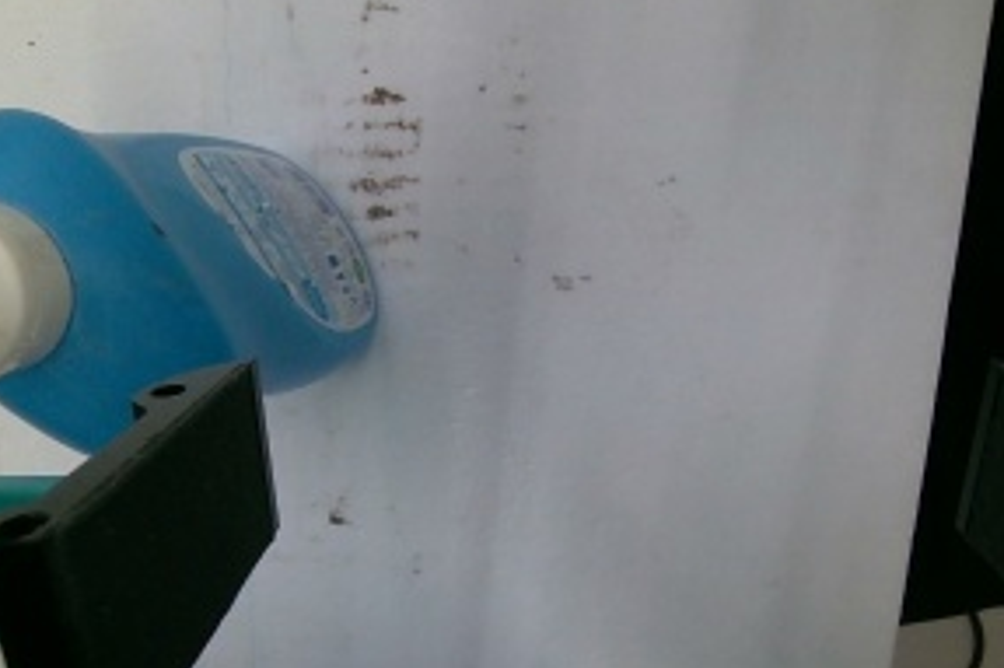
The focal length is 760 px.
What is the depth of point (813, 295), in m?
0.321
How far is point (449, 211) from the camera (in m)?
0.315
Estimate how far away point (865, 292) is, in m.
0.320
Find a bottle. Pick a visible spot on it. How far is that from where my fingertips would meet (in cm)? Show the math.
Where the fingertips would meet: pixel (618, 417), depth ≈ 11.2 cm
Bottle: pixel (78, 264), depth ≈ 14.3 cm
Ahead = object depth - fingertip depth = 14.3 - 11.2 = 3.1 cm
Right of the fingertips ≈ -10.0 cm
Down from the fingertips ≈ -2.7 cm
Distance = √(ahead² + right² + down²) = √(3.1² + (-10.0)² + (-2.7)²) = 10.8 cm
